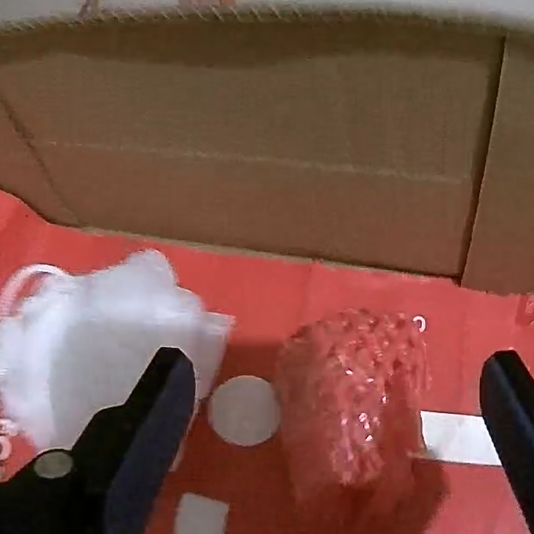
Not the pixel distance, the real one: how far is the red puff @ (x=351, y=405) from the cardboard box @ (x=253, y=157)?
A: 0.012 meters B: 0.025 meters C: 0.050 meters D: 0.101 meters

D

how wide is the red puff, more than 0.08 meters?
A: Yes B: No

B

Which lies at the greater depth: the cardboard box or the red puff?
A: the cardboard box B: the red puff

A

